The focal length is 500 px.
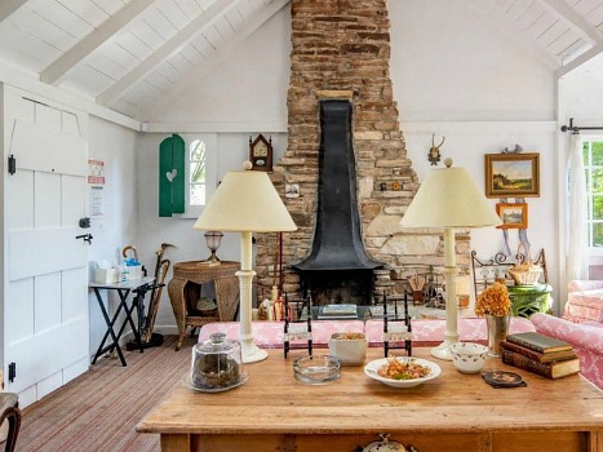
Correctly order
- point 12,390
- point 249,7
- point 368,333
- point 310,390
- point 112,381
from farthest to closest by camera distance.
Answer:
point 249,7, point 112,381, point 12,390, point 368,333, point 310,390

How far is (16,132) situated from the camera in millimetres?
3384

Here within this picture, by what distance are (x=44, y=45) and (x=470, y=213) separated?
3162 millimetres

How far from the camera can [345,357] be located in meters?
1.75

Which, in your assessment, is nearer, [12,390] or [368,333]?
[368,333]

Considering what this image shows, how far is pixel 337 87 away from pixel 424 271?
2223 millimetres

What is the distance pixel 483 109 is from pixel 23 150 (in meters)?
4.64

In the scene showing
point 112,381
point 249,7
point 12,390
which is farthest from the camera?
point 249,7

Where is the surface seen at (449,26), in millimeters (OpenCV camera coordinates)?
(1658, -2217, 5693)

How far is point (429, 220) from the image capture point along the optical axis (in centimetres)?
171

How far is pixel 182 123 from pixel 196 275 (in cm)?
183

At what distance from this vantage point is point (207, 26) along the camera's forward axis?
4.77 metres

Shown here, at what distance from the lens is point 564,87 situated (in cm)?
567

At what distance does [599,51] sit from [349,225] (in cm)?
283

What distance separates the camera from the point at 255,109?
224 inches

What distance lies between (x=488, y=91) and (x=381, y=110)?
4.20ft

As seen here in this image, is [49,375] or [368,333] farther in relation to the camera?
[49,375]

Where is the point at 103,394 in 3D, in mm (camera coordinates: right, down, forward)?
(-1496, 1279, 3694)

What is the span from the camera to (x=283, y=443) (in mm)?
1282

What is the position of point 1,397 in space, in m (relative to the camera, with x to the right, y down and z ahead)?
(-1.43, 0.82, 2.33)

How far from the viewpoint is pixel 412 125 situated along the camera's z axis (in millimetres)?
5672

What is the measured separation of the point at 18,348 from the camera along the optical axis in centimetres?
338
